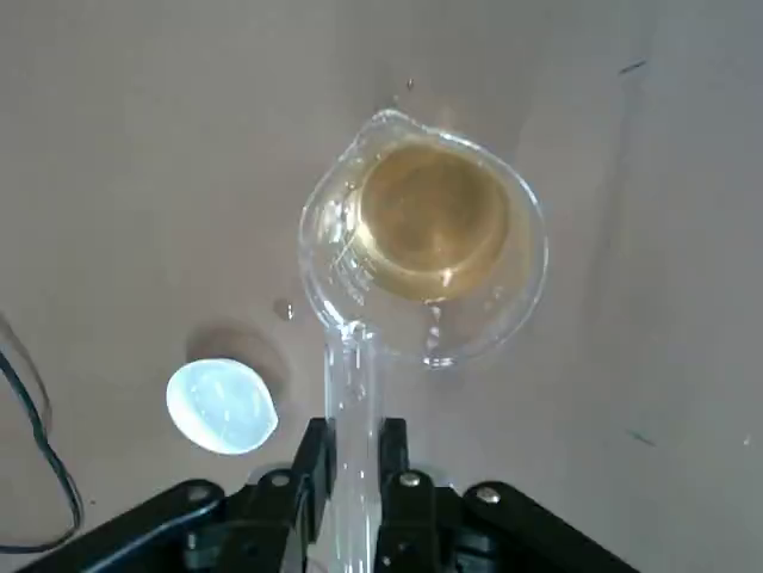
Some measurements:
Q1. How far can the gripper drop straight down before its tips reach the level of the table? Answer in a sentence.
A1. The tips are 113 millimeters up.

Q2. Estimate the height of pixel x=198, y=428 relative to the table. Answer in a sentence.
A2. It's 22 millimeters up.

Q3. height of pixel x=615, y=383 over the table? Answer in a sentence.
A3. It's 0 millimeters up.

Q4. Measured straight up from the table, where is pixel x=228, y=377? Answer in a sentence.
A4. It's 20 millimeters up.

